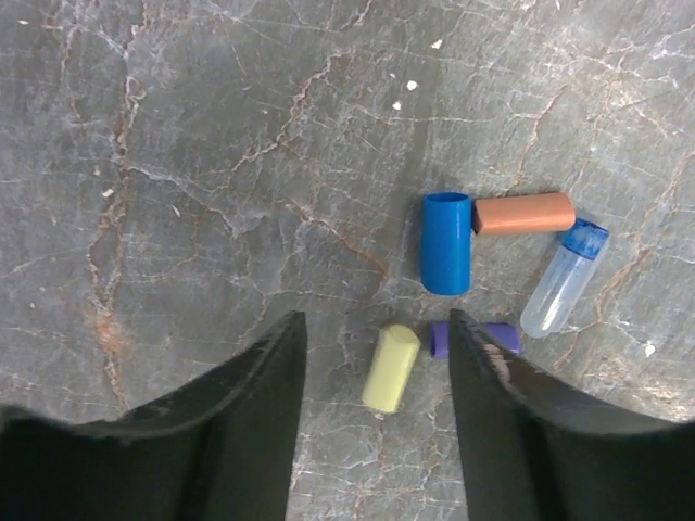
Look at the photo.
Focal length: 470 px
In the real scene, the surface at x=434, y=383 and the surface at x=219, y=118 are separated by 5 inches, point to point.
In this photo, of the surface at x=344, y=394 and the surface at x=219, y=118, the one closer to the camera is the surface at x=219, y=118.
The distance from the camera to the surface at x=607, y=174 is 6 inches.
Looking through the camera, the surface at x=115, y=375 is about 7 inches away.
